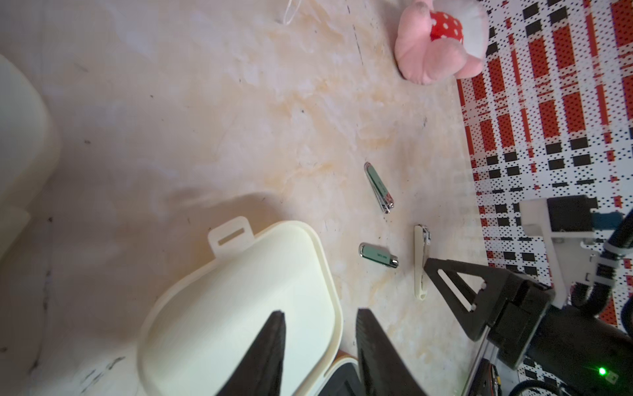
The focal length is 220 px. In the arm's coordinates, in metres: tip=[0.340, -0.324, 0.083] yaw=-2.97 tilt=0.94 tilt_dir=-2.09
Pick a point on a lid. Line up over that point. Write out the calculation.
Lid: pixel (239, 309)
Going straight down, the gripper lands at: (254, 297)
Offset right in the image ≈ -0.009 m
Offset up in the image ≈ -0.005 m
Image right, in the arm's axes = (cos(yaw), sin(yaw)) = (cos(-2.97), sin(-2.97)) = (-0.985, -0.171)
Image up, in the arm's axes = (-sin(yaw), cos(yaw)) = (0.171, -0.985)
Move = offset right · image right + offset up · image up = -0.009 · (-0.985, -0.171) + (-0.005) · (0.171, -0.985) = (0.008, 0.006) m
New position = tip + move = (0.340, -0.324) + (0.008, 0.006) = (0.348, -0.318) m
Distance to move = √(0.008² + 0.006²) = 0.010 m
Lined up to begin with (within 0.02 m)? 0.010 < 0.02, so yes
